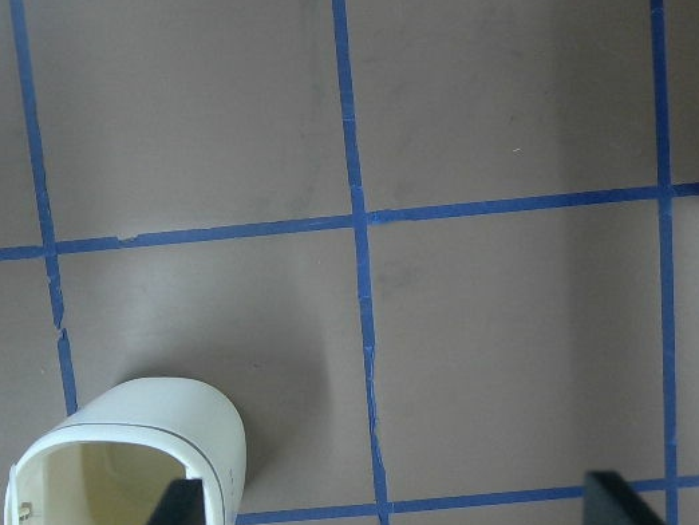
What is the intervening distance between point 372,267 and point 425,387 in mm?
106

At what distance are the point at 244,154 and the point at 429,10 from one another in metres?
0.175

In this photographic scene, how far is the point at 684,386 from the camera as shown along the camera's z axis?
49.5 centimetres

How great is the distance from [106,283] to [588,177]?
0.383 meters

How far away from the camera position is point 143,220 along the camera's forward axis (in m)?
0.480

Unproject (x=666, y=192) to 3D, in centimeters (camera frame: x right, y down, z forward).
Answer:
(24.3, -5.4, 47.4)

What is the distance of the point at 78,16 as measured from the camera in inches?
18.08

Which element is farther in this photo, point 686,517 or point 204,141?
point 686,517

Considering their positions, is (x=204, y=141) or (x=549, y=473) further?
(x=549, y=473)

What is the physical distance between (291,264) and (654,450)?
0.330 meters

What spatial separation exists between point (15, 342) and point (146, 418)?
0.176m

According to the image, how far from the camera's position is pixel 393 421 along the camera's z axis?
50.0 cm

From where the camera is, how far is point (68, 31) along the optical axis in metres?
0.460

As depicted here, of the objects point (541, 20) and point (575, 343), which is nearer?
point (541, 20)

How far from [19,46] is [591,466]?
554 mm

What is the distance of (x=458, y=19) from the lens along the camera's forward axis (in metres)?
0.458

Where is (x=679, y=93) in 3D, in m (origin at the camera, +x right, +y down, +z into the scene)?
(0.248, -0.128, 0.464)

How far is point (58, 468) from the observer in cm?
41.4

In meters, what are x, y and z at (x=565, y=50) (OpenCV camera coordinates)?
(0.161, -0.158, 0.461)

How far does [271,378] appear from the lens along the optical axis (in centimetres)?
49.6

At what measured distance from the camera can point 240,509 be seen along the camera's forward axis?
51.1 centimetres
